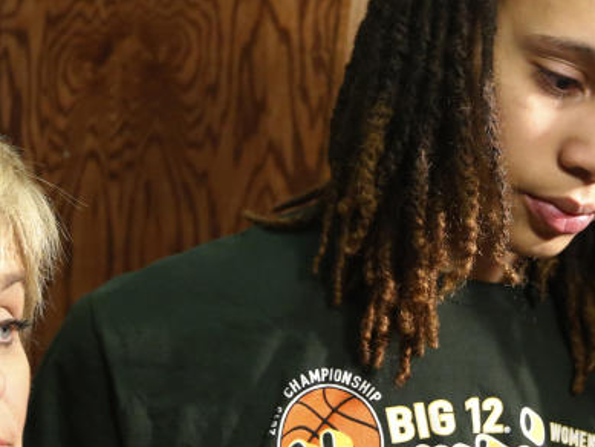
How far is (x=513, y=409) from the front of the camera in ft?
3.62

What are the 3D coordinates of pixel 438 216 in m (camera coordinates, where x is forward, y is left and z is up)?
(1.06, -0.12, 0.01)

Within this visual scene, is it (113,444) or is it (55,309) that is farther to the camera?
(55,309)

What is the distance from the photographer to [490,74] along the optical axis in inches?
40.9

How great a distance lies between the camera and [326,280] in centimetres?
108

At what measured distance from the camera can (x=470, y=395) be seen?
3.56 ft

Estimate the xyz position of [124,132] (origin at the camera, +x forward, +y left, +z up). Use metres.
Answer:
(1.54, 0.23, 0.12)

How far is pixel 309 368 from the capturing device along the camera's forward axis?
1037mm

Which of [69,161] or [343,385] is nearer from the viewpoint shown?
[343,385]

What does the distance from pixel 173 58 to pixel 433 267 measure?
1.91 ft

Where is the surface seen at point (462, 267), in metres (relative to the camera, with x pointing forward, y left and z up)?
(1.06, -0.15, -0.04)

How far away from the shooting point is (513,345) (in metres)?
1.14

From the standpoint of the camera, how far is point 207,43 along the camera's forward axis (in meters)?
1.49

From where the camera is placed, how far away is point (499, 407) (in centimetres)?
109

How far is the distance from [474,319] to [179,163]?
1.68ft

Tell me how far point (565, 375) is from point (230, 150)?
19.9 inches

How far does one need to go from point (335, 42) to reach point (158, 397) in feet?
1.82

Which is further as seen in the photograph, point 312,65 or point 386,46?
point 312,65

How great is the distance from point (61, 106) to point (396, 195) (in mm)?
684

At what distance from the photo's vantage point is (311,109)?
1.41m

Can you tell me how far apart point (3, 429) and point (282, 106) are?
2.29 feet
